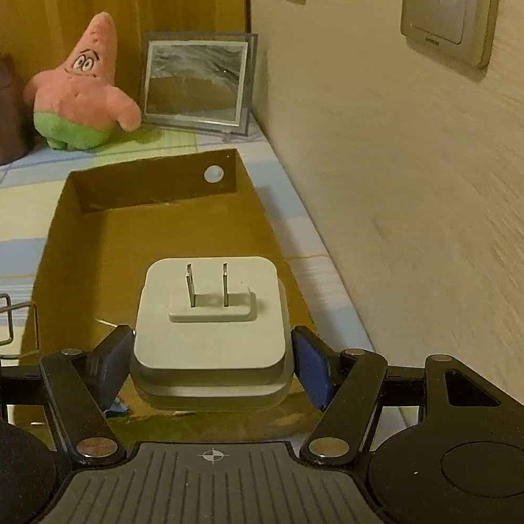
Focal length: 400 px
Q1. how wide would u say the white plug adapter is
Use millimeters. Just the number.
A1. 51

